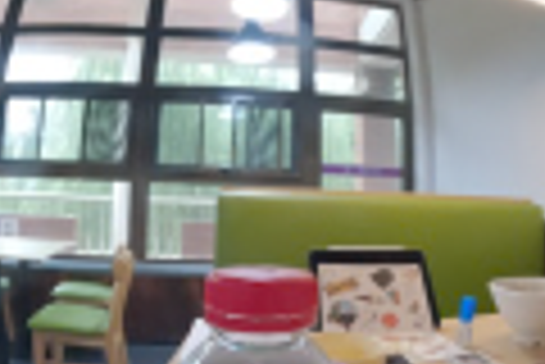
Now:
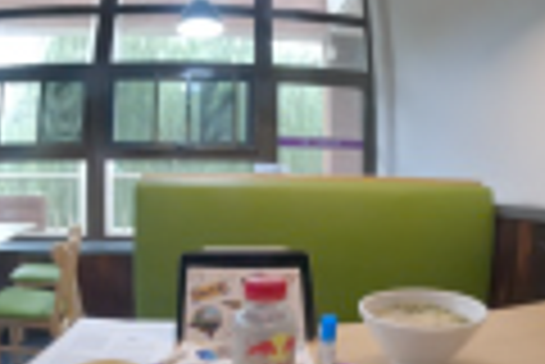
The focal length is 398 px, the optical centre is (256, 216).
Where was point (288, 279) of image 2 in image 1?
[410, 274]
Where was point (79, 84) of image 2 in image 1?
[124, 103]
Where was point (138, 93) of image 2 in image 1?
[184, 116]
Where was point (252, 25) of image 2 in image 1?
[294, 52]
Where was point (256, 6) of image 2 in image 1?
[298, 35]
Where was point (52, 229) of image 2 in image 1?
[89, 250]
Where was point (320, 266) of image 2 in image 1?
hidden
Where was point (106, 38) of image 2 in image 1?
[151, 60]
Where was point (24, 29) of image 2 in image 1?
[68, 46]
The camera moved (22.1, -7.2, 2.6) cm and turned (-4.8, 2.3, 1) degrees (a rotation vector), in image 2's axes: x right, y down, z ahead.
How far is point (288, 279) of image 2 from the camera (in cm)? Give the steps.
Match in image 1: (410, 274)
Lens distortion: too large to triangulate
Depth ≈ 74.4 cm
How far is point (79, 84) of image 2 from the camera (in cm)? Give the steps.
Match in image 1: (124, 103)
Lens distortion: too large to triangulate
Depth ≈ 290.9 cm
